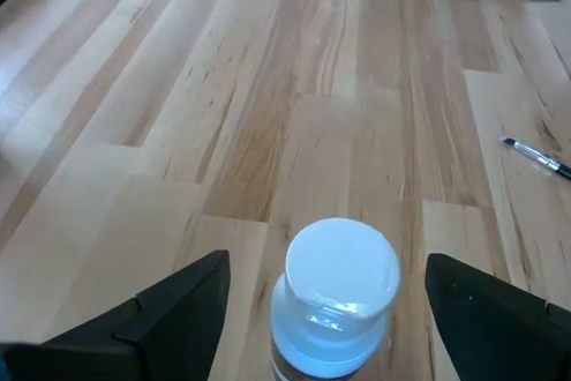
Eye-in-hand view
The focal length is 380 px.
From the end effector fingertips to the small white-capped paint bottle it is 25 millimeters.
